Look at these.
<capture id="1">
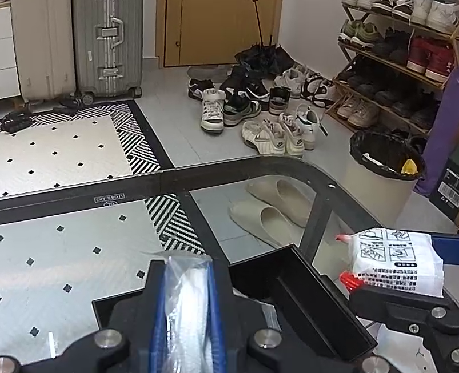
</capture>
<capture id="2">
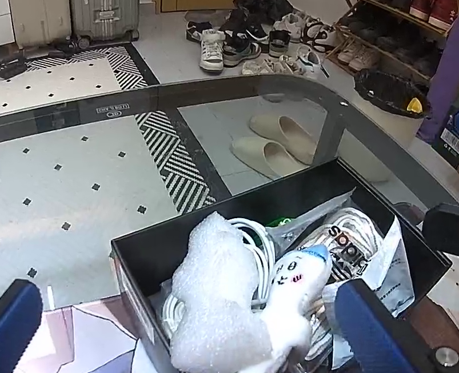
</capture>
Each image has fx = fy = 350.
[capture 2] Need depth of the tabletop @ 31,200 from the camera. I'd say 0.81 m.
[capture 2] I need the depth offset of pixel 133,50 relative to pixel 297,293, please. Around 1.41 m deeper.
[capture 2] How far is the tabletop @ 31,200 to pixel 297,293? They're about 0.85 m apart.
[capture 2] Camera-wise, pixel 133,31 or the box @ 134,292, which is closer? That's the box @ 134,292.
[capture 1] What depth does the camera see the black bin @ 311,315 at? Close to 0.28 m.
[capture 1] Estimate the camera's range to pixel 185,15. It's 2.07 m away.
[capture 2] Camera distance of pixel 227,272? Maybe 0.16 m.
